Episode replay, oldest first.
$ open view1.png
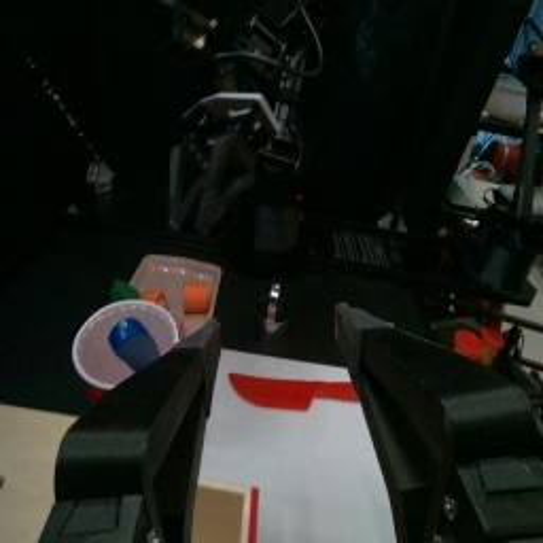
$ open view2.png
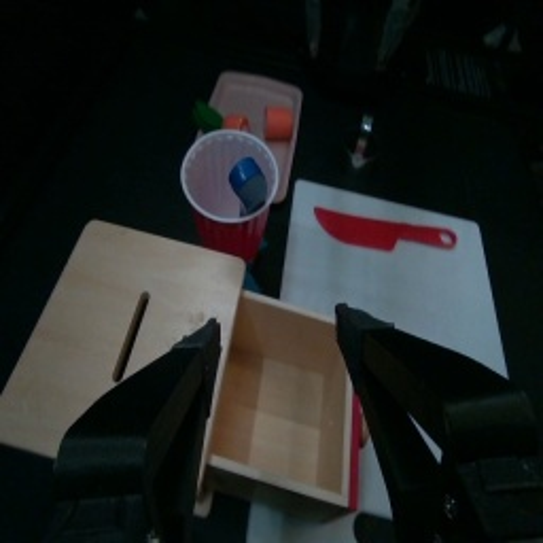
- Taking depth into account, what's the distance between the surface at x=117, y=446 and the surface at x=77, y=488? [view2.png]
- approx 1.0 centimetres
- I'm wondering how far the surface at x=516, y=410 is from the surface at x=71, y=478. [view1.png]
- Looks like 9.6 centimetres.
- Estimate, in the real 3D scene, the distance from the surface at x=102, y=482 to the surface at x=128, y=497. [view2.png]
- The distance is about 0.6 centimetres.
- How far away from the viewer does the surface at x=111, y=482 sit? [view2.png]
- 6.9 centimetres from the camera.
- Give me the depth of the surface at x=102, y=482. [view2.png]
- The camera is 6.9 centimetres from the surface at x=102, y=482.
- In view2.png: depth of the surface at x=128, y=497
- About 6.9 centimetres from the camera.
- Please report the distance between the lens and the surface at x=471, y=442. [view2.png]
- Roughly 7.1 centimetres from the viewpoint.
